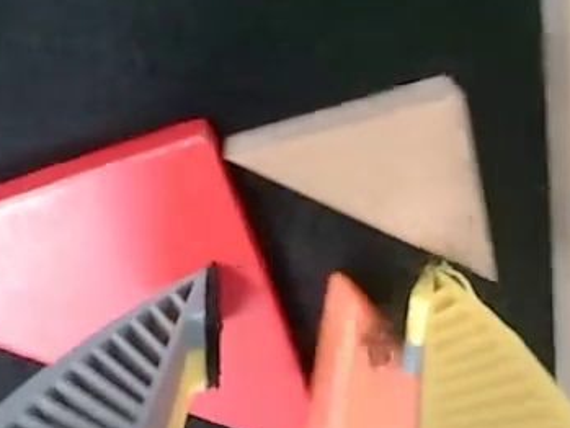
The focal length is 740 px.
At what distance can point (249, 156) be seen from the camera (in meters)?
0.110

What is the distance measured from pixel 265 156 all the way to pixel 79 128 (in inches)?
1.09

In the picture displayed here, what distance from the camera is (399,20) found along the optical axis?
0.101m

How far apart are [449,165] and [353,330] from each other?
3.0cm

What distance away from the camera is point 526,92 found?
4.23 inches

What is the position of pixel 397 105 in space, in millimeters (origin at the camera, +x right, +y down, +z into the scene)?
(16, -16, 107)

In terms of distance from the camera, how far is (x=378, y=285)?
0.410ft

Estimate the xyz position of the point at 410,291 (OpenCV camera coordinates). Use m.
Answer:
(0.021, 0.013, 0.126)

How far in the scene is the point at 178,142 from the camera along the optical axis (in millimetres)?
105

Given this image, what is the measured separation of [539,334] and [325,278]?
0.040 m

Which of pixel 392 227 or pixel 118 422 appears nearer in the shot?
pixel 118 422

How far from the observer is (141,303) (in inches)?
4.67

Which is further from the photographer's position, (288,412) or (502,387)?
(288,412)

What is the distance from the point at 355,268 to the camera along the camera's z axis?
0.403ft

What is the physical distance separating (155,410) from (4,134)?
46 mm

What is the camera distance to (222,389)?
12.8 centimetres

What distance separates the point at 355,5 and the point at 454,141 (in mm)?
26

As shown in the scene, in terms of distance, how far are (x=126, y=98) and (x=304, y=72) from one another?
26 mm

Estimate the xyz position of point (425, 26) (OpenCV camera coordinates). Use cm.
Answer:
(1.9, -2.6, 10.2)

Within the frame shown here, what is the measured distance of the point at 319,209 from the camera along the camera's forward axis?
116 millimetres

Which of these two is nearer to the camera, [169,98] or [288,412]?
[169,98]
